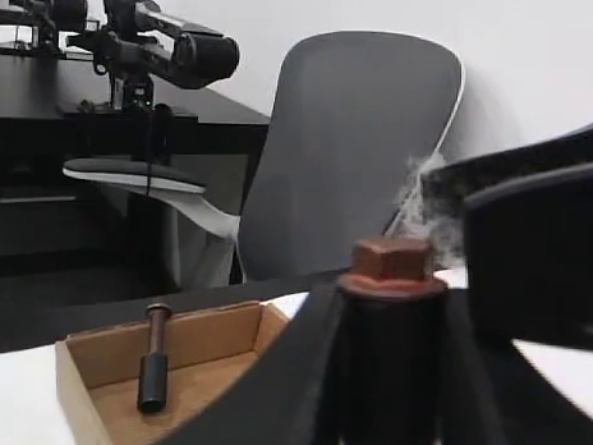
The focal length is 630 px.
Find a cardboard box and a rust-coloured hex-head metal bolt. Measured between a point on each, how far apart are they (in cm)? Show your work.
Cardboard box: at (212, 344), depth ≈ 48.3 cm
Rust-coloured hex-head metal bolt: at (154, 376), depth ≈ 41.5 cm
Offset across the image ≈ 2.0 cm
Depth offset = 48.3 - 41.5 = 6.8 cm
Straight-line distance = sqrt(offset across the image^2 + depth offset^2) = sqrt(2.0^2 + 6.8^2) = 7.1 cm
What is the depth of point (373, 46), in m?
1.098
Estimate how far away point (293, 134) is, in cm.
117.1
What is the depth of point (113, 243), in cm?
213.6
